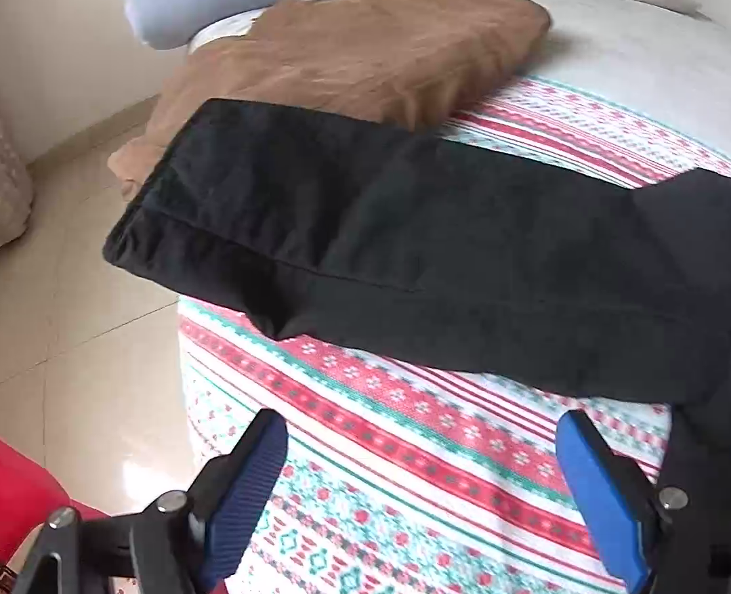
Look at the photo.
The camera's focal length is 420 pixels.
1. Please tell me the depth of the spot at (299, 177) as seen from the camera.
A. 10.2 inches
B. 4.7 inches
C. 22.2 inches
A
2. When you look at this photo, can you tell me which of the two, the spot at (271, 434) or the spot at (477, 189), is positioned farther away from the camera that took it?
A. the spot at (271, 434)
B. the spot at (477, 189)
B
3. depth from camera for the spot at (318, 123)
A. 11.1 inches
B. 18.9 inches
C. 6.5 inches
A
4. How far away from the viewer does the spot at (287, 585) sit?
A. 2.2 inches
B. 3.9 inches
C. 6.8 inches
C
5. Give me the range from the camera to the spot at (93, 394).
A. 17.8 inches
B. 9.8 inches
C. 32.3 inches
C
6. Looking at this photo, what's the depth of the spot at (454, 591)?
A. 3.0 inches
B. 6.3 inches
B
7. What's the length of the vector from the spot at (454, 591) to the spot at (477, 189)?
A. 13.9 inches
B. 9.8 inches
B
